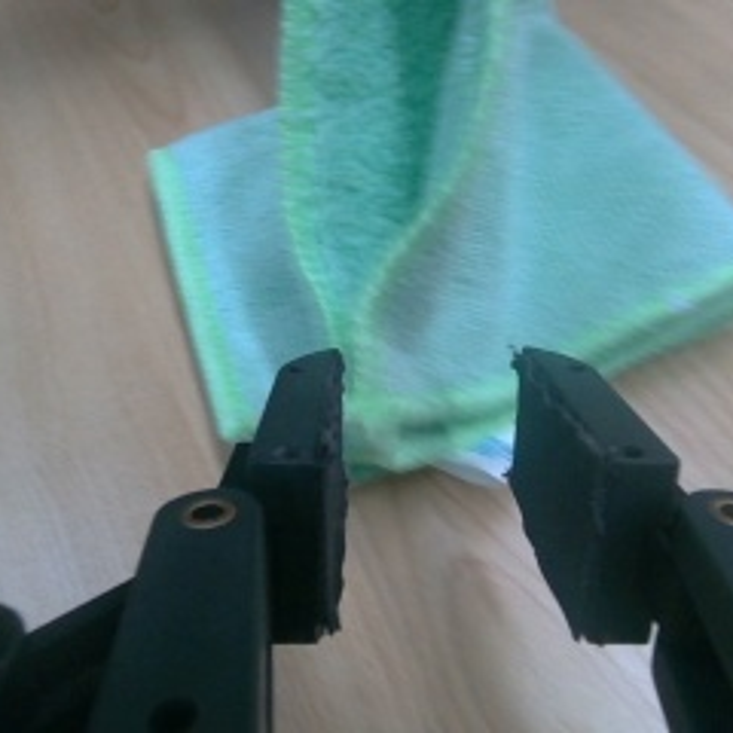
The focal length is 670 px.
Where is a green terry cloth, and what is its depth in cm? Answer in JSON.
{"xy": [459, 212], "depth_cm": 15.6}
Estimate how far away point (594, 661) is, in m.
0.130
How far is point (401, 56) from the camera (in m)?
0.165
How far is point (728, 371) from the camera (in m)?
0.157
